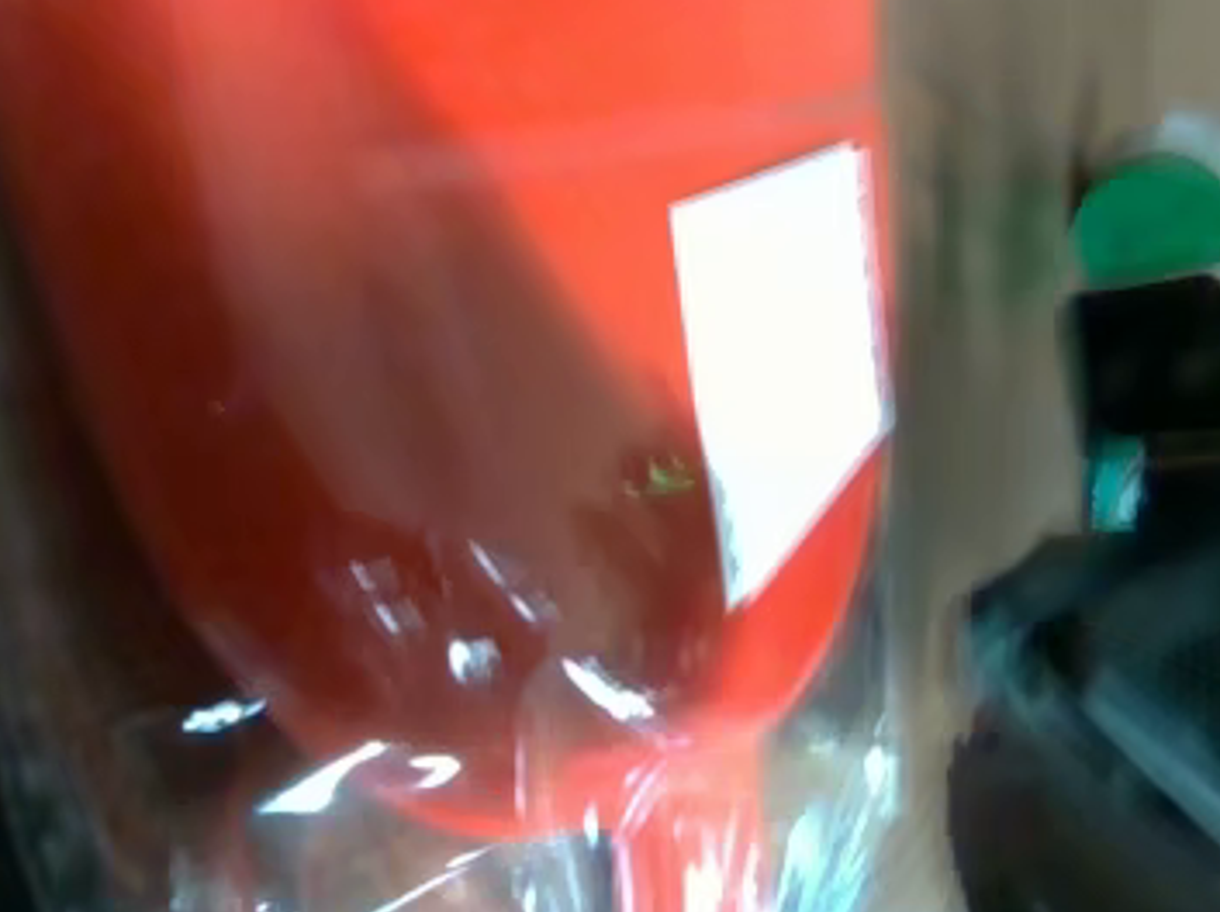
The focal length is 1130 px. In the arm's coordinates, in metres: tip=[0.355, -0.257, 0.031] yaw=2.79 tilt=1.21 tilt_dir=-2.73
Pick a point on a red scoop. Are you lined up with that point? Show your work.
Red scoop: pixel (402, 257)
Where the gripper would land if lowered vertically: (245, 734)
Gap right in the image: about 0.013 m
Gap up in the image: about 0.055 m
Image right, in the arm's axes = (cos(yaw), sin(yaw)) = (cos(2.79), sin(2.79)) = (-0.939, 0.344)
Image up, in the arm's axes = (-sin(yaw), cos(yaw)) = (-0.344, -0.939)
Move = gap right * image right + gap up * image up = 0.013 * (-0.939, 0.344) + 0.055 * (-0.344, -0.939) = (-0.031, -0.047) m
Goal = tip + move = (0.355, -0.257) + (-0.031, -0.047) = (0.324, -0.304) m
Distance to move = sqrt((-0.031)^2 + (-0.047)^2) = 0.056 m
Lined up (within 0.02 m)? 0.056 >= 0.02, so no
